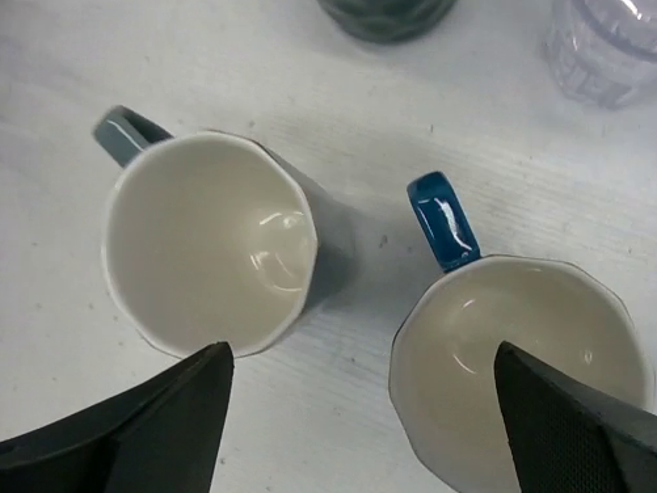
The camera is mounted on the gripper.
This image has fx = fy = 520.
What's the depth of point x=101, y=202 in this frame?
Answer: Roughly 32.4 centimeters.
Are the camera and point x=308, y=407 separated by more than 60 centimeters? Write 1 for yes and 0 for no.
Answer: 0
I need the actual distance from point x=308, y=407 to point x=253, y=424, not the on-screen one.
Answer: Roughly 3.5 centimeters.
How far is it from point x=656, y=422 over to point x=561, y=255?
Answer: Roughly 19.4 centimeters.
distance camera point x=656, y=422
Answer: Roughly 8.2 centimeters.
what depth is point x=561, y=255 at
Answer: Roughly 26.2 centimeters.
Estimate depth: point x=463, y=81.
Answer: Roughly 27.6 centimeters.
